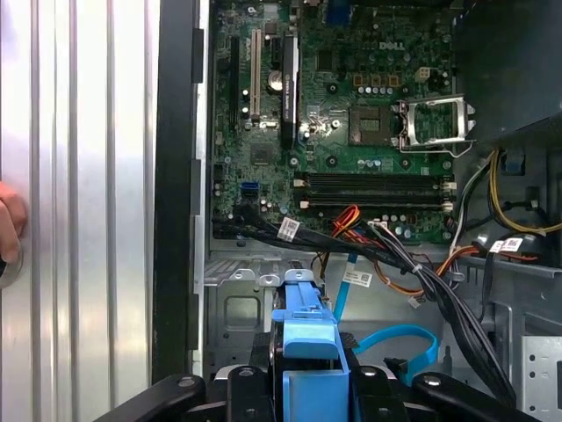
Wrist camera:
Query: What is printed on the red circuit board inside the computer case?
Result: The board is green, and it says DELL.
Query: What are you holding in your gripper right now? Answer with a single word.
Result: Nothing
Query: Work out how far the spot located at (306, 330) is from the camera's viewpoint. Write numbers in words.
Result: one hundred nineteen millimetres
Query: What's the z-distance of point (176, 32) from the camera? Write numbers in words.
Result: one hundred ninety-five millimetres
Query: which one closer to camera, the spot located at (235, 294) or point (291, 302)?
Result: point (291, 302)
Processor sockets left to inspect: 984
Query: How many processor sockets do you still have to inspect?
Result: I still have 984 processor sockets to inspect.
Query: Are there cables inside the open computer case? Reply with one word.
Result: Yes
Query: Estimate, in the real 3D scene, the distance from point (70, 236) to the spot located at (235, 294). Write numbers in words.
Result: one hundred eighty-six millimetres
